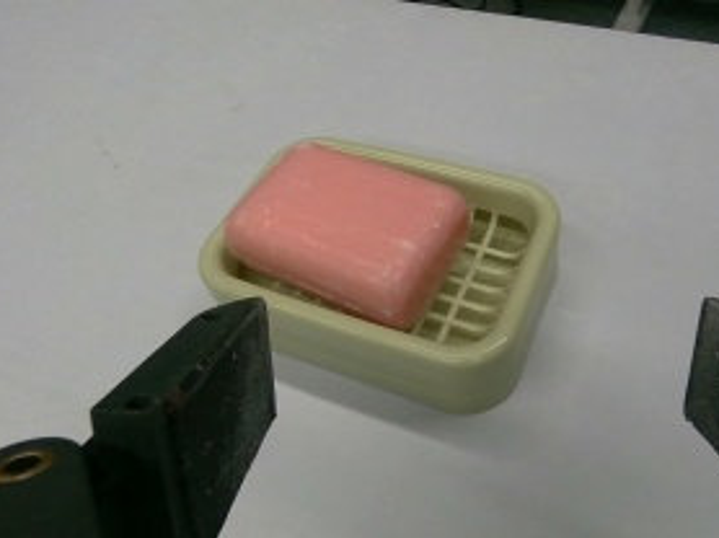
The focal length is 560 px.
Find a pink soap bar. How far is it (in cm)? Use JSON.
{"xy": [347, 226], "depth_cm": 19.0}
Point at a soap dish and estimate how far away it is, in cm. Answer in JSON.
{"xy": [451, 363], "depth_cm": 17.3}
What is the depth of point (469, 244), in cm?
21.9
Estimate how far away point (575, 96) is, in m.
0.29
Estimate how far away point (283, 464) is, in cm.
19.3
